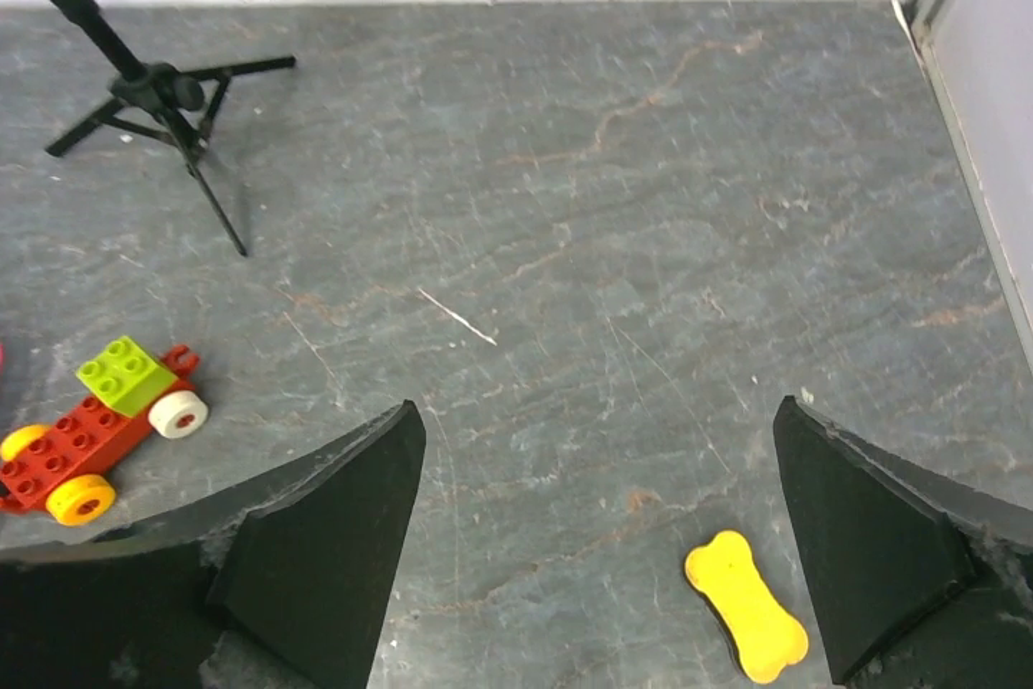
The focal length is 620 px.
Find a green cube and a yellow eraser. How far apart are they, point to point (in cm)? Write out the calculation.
Green cube: pixel (124, 376), depth ≈ 33.8 cm
Yellow eraser: pixel (766, 632), depth ≈ 31.4 cm
Offset across the image ≈ 37.0 cm
Depth offset = 33.8 − 31.4 = 2.4 cm
Straight-line distance = √(offset across the image² + depth offset²) = √(37.0² + 2.4²) = 37.1 cm
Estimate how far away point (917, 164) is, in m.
0.468
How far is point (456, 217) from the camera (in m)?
0.441
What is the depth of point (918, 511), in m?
0.083
